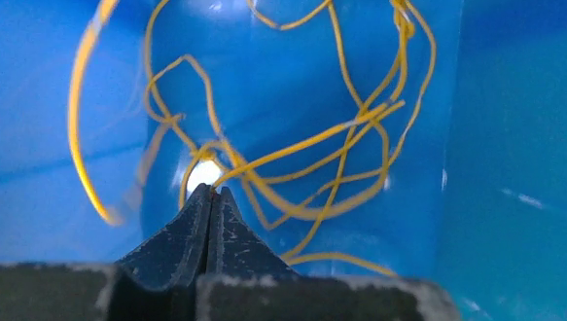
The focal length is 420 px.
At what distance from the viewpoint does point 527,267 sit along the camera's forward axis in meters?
0.13

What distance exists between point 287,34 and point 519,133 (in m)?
0.09

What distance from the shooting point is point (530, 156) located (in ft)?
0.42

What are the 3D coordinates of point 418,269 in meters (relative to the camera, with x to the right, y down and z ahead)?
(0.056, 0.046, 0.185)

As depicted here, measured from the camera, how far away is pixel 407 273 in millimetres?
185

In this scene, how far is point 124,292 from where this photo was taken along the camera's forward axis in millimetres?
37

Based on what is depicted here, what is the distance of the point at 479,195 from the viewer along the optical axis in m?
0.15

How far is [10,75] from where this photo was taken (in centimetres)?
8.5

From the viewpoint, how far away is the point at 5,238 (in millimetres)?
88

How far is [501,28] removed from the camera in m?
0.14

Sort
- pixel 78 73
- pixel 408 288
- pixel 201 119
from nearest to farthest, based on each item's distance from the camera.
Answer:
pixel 408 288, pixel 78 73, pixel 201 119

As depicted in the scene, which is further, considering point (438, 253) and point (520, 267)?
point (438, 253)

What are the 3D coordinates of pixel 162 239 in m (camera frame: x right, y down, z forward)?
(-0.027, 0.018, 0.092)

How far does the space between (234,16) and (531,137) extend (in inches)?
4.44

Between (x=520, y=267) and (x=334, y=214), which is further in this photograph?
(x=334, y=214)

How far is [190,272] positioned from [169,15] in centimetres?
12.7

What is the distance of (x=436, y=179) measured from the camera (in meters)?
0.18

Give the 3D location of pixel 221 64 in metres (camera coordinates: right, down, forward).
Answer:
(-0.026, -0.040, 0.172)

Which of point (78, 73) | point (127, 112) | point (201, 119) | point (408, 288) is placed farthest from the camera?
point (201, 119)

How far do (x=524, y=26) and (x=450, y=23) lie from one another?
4.1cm

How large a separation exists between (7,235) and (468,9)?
6.71 inches

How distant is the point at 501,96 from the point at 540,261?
2.04 inches

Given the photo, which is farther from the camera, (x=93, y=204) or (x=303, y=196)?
(x=303, y=196)
